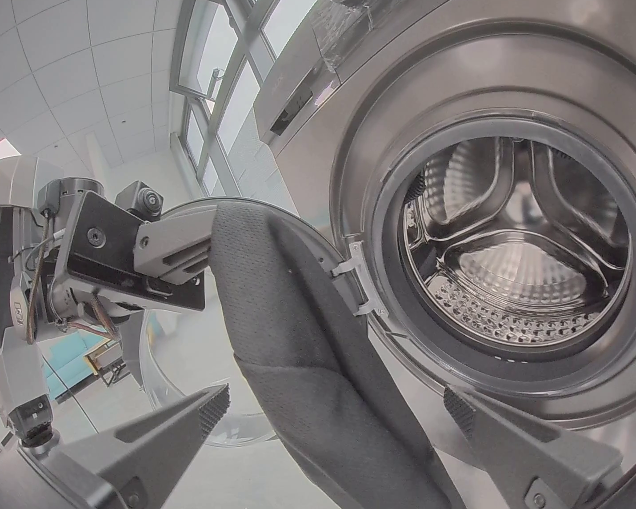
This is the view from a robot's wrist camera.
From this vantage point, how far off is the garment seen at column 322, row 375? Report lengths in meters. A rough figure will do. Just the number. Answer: 0.09
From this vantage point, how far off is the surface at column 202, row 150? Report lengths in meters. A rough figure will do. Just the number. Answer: 2.84
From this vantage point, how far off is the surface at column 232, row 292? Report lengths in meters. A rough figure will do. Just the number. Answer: 0.09
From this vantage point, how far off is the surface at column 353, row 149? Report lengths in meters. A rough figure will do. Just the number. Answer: 0.27
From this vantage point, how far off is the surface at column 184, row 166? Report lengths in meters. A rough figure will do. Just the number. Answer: 3.42
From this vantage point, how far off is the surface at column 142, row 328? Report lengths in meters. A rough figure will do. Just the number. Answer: 0.30
